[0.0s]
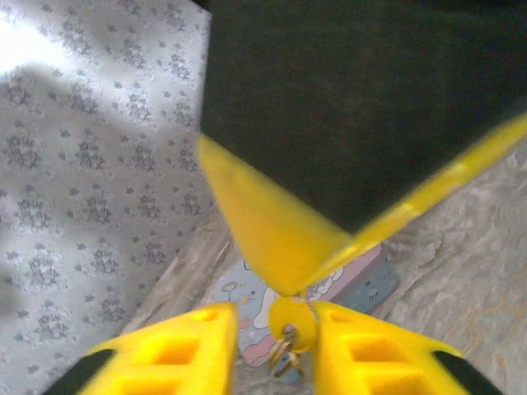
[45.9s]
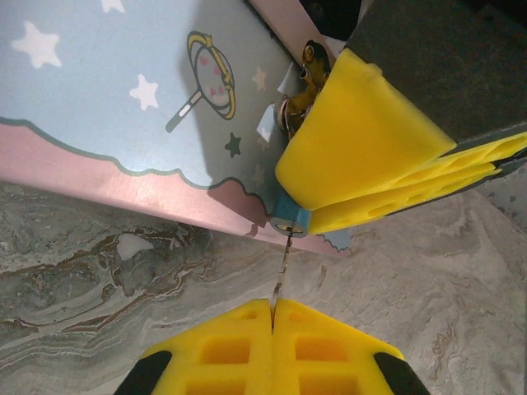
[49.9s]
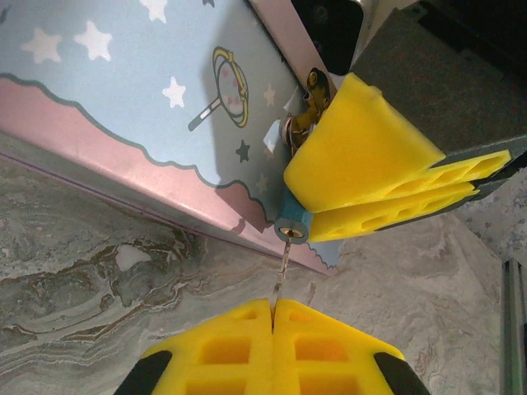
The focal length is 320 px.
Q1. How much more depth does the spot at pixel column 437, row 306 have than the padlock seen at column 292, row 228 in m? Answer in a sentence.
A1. My estimate is 0.27 m.

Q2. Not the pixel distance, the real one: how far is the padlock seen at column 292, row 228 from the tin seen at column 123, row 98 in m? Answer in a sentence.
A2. My estimate is 0.06 m.

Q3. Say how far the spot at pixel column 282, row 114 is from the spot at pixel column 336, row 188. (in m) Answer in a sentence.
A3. I get 0.04 m.

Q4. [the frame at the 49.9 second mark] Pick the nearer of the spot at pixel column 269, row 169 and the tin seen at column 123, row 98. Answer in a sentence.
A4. The closer one is the tin seen at column 123, row 98.

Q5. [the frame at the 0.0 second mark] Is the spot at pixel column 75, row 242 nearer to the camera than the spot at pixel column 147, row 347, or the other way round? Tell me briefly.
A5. Looks like the spot at pixel column 147, row 347.

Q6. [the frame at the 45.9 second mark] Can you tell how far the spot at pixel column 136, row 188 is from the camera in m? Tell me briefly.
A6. 0.07 m or so.

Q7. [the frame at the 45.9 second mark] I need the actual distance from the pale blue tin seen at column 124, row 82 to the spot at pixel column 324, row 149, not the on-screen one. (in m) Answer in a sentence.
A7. I get 0.05 m.

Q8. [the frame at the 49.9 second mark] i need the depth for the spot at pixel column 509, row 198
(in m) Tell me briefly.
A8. About 0.61 m from the camera.

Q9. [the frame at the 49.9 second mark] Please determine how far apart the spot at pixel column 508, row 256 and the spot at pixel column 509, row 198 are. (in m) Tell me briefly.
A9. Around 0.12 m.

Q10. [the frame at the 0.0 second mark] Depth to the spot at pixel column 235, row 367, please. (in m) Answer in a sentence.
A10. It's 0.39 m away.

